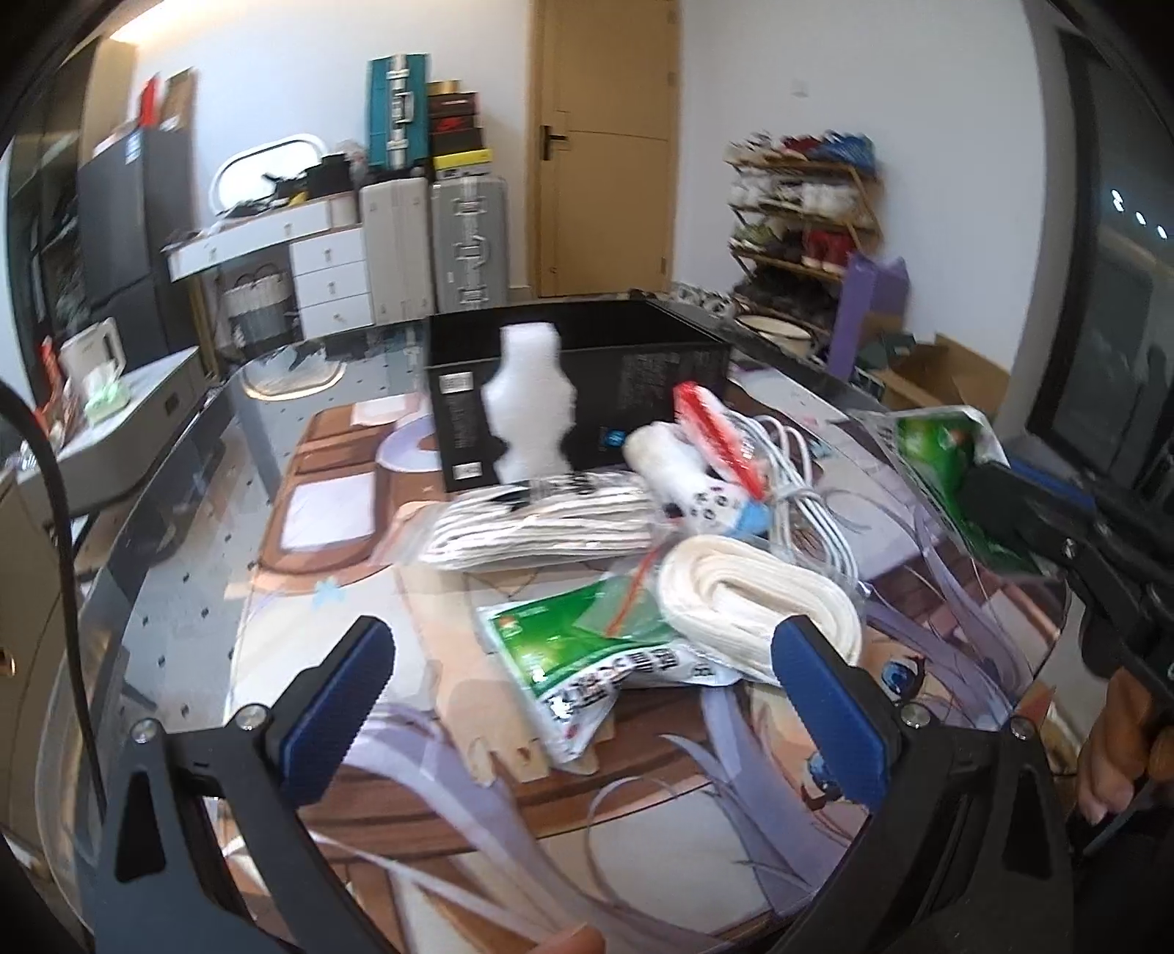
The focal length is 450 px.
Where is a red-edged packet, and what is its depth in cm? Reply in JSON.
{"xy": [703, 419], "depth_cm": 20.4}
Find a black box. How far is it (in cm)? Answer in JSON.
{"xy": [625, 352], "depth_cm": 23.2}
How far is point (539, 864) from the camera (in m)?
0.098
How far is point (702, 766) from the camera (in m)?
0.126
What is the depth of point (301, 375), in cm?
43.0
